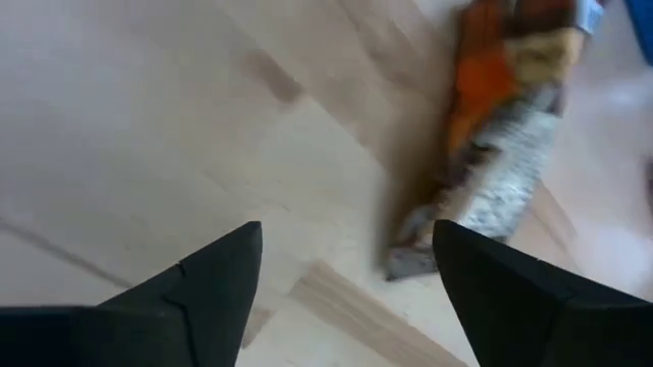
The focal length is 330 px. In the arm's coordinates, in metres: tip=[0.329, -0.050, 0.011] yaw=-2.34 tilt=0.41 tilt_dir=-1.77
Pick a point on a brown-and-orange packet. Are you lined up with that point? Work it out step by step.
Brown-and-orange packet: at (490, 153)
Going straight down, the gripper lands at: (331, 220)
Error right in the picture ≈ 0.056 m
Error up in the picture ≈ 0.026 m
Picture right, in the arm's axes = (cos(yaw), sin(yaw)) = (cos(-2.34), sin(-2.34)) = (-0.696, -0.718)
Picture up, in the arm's axes = (-sin(yaw), cos(yaw)) = (0.718, -0.696)
Move = error right × picture right + error up × picture up = 0.056 × (-0.696, -0.718) + 0.026 × (0.718, -0.696) = (-0.020, -0.058) m
Goal = tip + move = (0.329, -0.050) + (-0.020, -0.058) = (0.309, -0.108) m
Distance to move = √((-0.020)² + (-0.058)²) = 0.061 m
Lined up (within 0.02 m)? 0.061 ≥ 0.02, so no
